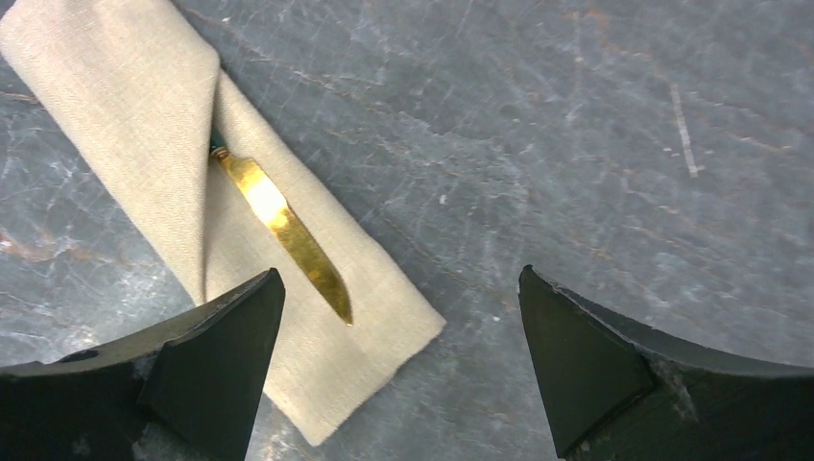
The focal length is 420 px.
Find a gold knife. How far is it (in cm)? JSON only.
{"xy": [273, 210], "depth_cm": 22.0}
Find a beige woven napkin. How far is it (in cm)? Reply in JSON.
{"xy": [117, 66], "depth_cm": 20.8}
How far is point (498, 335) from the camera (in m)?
0.253
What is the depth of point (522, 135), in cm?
27.3
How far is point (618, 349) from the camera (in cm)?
8.1
